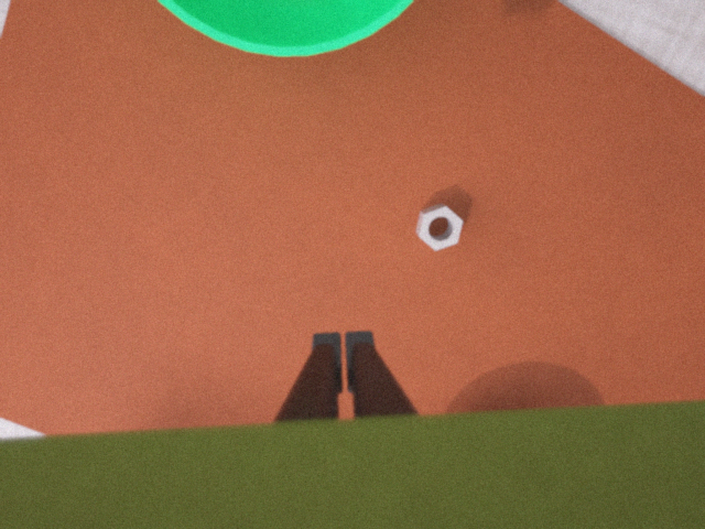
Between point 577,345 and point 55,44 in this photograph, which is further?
point 577,345

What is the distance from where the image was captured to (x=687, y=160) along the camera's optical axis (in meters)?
0.21

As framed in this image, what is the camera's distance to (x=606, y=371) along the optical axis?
0.820ft

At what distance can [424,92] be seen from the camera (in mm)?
203

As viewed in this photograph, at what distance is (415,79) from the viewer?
0.20 meters

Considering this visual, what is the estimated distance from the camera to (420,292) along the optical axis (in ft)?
0.77

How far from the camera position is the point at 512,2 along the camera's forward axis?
19.3cm

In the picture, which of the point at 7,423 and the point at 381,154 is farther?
the point at 7,423

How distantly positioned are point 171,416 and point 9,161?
0.15m

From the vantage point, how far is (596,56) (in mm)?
200

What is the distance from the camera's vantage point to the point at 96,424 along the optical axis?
25.3cm

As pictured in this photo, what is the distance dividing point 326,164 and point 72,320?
0.16 m

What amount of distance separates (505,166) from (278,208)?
0.11m

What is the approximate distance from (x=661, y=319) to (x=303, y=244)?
0.20 meters

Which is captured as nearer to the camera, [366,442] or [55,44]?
[366,442]

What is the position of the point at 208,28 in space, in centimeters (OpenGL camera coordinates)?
(-5.1, 8.4, -15.5)

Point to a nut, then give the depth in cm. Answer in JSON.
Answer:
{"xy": [447, 235], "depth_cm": 21.7}

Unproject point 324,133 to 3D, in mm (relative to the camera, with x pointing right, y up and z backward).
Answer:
(-13, 62, -208)
